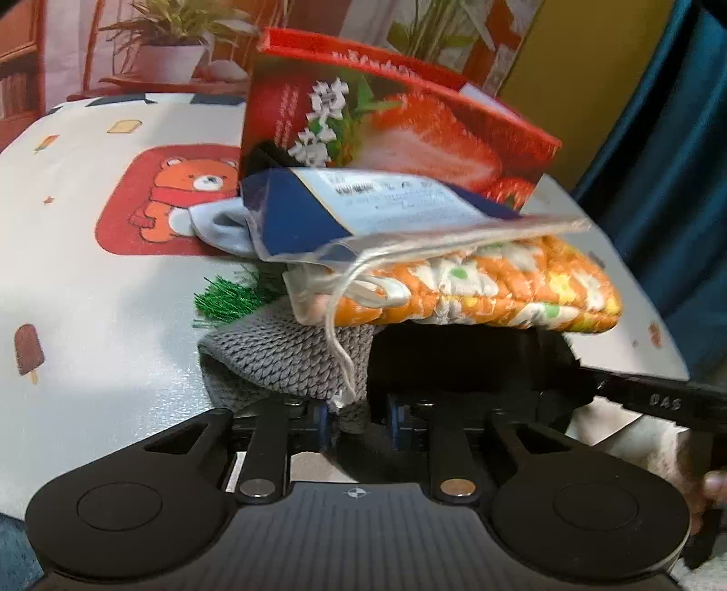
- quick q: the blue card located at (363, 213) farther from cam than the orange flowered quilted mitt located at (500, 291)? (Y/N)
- Y
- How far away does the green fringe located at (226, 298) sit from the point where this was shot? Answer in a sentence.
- From the viewpoint of this photo, the green fringe located at (226, 298) is 7.5 inches away.
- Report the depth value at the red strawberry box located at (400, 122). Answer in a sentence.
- As far as I can tell, the red strawberry box located at (400, 122) is 9.1 inches from the camera.
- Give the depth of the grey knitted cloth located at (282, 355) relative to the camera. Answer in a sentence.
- The camera is separated from the grey knitted cloth located at (282, 355) by 4.4 inches.
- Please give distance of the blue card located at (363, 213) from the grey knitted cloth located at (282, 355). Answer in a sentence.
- The vector from the blue card located at (363, 213) to the grey knitted cloth located at (282, 355) has a length of 3.0 inches.
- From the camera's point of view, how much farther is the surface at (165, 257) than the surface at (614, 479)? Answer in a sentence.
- The surface at (165, 257) is more remote from the camera than the surface at (614, 479) by 5.9 inches.
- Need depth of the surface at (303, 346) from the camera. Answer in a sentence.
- The surface at (303, 346) sits 4.5 inches from the camera.
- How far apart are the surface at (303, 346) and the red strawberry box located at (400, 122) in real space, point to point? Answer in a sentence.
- The vector from the surface at (303, 346) to the red strawberry box located at (400, 122) has a length of 7.9 inches.
